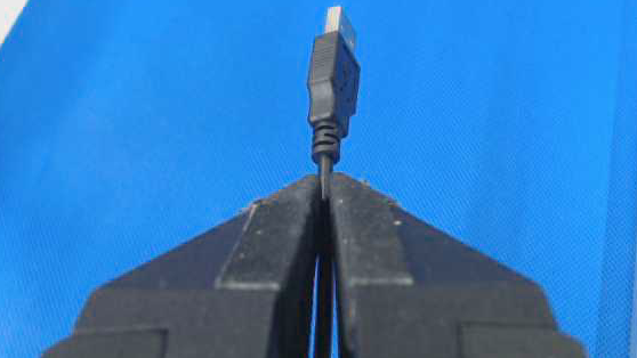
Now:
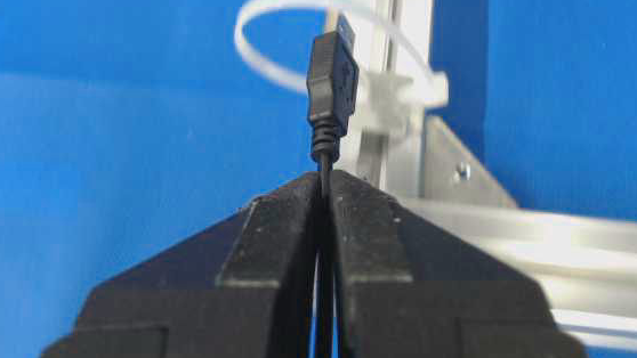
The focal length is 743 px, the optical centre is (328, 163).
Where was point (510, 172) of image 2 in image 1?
out of view
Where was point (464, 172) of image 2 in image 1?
out of view
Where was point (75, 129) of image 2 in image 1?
out of view
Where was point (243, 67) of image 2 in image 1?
out of view
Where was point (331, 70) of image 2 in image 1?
moved
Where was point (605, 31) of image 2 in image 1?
out of view
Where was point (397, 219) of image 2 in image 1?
on the gripper
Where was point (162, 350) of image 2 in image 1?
on the gripper
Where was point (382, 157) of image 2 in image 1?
out of view
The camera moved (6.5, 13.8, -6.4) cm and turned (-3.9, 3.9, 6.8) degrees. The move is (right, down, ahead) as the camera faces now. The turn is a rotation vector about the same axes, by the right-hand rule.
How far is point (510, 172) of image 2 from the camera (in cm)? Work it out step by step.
In image 1: out of view, so can't triangulate
Estimated depth ≈ 24.6 cm
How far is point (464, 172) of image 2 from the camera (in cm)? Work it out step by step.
In image 1: out of view, so can't triangulate
Estimated depth ≈ 22.0 cm
